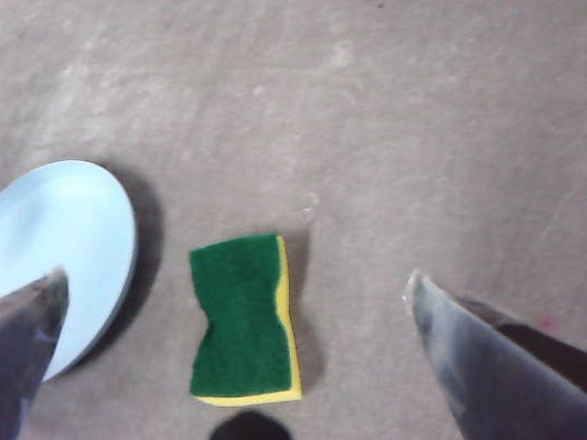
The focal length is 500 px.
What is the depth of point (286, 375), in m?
0.293
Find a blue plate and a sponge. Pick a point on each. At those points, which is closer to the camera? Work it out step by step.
Blue plate: pixel (65, 214), depth ≈ 45.9 cm
Sponge: pixel (247, 355), depth ≈ 30.3 cm
Comparison: 30.3 < 45.9
Answer: sponge
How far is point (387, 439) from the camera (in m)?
0.285
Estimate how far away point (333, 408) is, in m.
0.304
